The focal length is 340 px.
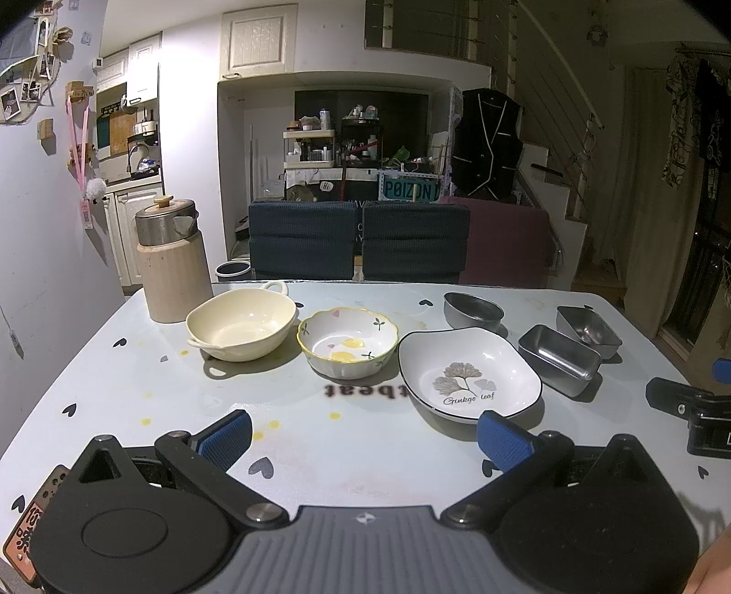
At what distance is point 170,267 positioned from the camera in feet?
1.729

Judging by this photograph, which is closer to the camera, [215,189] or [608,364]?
[608,364]

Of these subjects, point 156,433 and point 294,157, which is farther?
point 294,157

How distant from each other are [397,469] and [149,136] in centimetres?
267.1

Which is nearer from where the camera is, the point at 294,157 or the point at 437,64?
the point at 437,64

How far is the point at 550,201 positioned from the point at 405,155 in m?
1.069

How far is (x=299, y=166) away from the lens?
198.0 centimetres

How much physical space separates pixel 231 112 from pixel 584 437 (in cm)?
252.2

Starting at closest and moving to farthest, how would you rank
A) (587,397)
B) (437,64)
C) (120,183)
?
(587,397), (437,64), (120,183)

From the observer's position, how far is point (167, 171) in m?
1.812

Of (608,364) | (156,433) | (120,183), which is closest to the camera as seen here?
(156,433)

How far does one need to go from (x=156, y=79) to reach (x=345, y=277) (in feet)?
7.017

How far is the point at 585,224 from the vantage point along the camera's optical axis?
2.058m

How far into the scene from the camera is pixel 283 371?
0.476m

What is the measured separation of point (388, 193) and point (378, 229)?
1.083 metres

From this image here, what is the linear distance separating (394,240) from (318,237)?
25.5 centimetres

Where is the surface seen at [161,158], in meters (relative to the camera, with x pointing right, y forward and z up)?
(-1.401, 1.769, 1.186)

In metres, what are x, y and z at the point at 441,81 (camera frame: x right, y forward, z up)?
(0.462, 1.626, 1.548)

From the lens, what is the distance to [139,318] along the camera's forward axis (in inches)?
22.82

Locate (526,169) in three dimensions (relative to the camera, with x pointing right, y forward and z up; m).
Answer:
(1.054, 1.864, 1.074)

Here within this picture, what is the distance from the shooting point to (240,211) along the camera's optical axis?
2270 millimetres

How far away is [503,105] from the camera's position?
1.621m

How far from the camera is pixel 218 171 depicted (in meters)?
1.848
